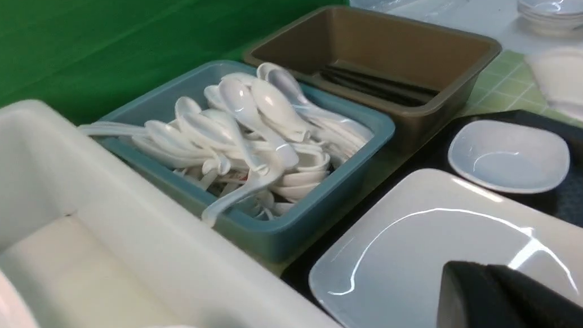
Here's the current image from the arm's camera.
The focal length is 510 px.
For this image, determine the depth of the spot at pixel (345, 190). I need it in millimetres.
About 557 millimetres from the camera.
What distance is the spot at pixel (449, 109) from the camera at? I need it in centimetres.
Close to 66.6 centimetres.
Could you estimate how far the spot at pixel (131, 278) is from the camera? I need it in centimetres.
Maybe 55.2 centimetres.
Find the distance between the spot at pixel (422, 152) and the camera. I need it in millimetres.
649 millimetres or so.
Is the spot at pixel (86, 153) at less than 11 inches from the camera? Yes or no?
no
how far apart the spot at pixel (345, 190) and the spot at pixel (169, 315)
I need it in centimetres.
roughly 22.4 centimetres
